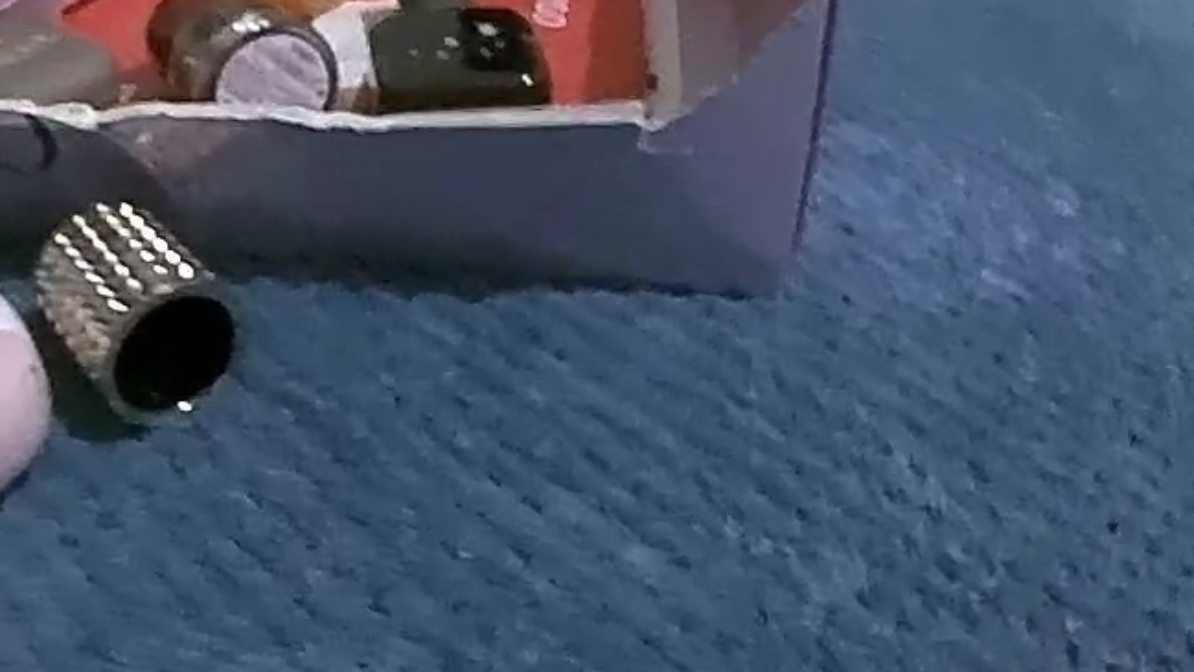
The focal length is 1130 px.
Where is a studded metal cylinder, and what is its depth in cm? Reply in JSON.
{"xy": [129, 302], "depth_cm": 16.0}
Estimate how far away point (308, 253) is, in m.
0.20
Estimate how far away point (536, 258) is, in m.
0.19
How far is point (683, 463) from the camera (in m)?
0.17
